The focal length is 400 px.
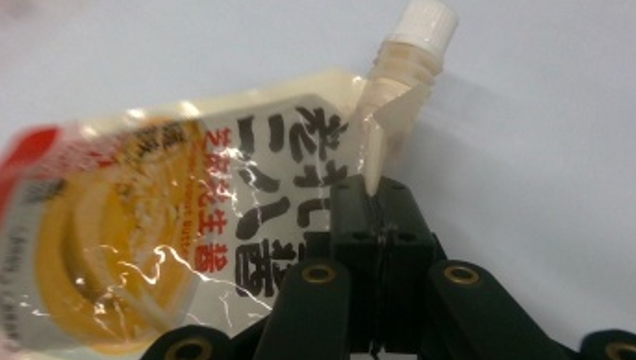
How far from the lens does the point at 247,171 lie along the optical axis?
12.1 centimetres

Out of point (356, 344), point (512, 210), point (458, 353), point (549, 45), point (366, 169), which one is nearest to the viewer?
point (458, 353)

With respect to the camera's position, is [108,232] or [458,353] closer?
[458,353]

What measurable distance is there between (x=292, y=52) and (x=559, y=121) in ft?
0.341

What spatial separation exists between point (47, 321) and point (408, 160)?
117mm

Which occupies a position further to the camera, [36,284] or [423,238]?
[36,284]

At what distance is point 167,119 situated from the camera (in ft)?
0.443

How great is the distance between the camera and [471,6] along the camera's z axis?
0.172 m

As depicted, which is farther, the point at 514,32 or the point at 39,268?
the point at 514,32

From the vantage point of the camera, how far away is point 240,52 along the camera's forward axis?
16.6cm

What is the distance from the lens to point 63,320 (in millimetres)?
106

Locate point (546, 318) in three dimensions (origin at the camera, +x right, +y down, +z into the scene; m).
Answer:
(0.065, 0.040, 0.112)

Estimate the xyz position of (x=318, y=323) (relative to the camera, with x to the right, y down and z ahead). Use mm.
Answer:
(0, 22, 60)

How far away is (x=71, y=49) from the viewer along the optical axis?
6.81 inches

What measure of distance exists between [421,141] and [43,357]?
13.0 cm

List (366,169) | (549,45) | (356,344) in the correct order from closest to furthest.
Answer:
(356,344) < (366,169) < (549,45)

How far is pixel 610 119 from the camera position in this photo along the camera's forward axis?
142 mm

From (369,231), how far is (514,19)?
13.6cm

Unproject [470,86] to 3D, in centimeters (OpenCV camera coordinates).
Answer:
(5.8, -3.5, 15.2)

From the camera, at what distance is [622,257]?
11.9 centimetres

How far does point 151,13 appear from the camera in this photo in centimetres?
18.1

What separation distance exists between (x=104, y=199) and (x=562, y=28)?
18.0cm

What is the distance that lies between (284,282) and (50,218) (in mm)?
82
